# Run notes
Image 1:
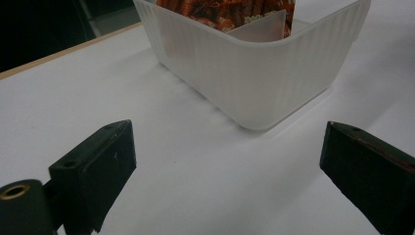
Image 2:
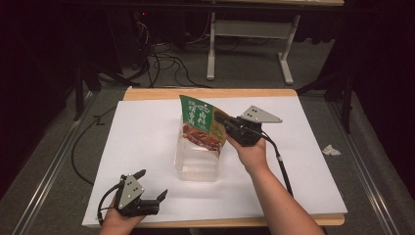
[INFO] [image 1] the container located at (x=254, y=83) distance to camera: 15.2 cm.
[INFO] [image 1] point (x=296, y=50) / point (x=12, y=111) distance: 34.0 cm.
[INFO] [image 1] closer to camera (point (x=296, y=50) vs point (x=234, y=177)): Point (x=296, y=50).
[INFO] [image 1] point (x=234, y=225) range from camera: 14.6 cm.
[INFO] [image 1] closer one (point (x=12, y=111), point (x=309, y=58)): Point (x=309, y=58).
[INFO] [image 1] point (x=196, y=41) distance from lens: 18.1 cm.
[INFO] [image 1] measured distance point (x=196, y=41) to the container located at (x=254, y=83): 6.6 cm.
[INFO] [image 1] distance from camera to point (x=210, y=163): 18.3 cm.
